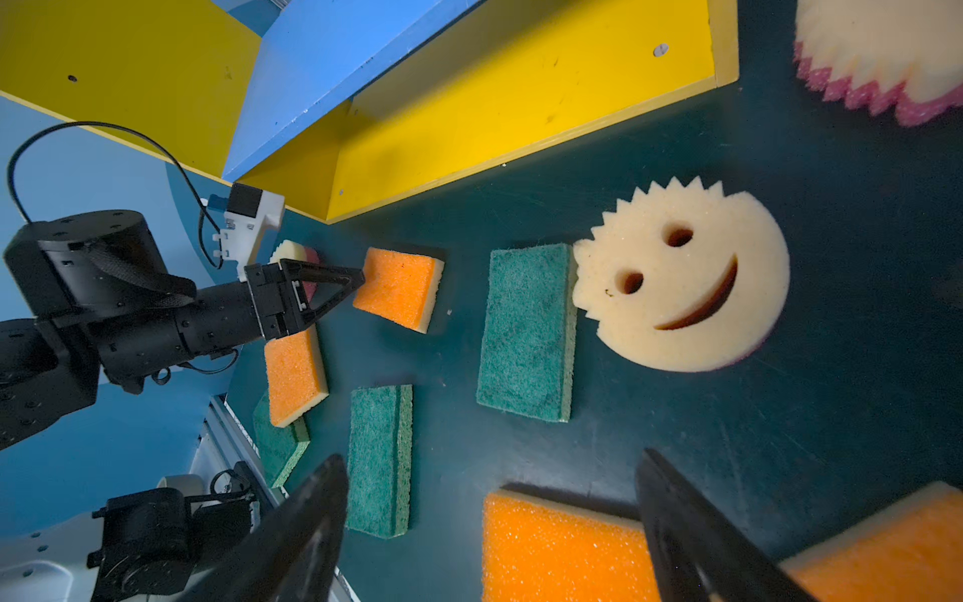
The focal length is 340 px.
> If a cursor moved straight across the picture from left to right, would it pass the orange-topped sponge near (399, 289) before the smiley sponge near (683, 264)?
yes
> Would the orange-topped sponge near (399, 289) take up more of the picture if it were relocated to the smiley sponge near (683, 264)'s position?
yes
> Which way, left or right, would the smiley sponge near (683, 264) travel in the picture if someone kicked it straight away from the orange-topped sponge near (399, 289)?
right
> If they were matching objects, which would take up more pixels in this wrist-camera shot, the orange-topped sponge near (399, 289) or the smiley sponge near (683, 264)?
the smiley sponge
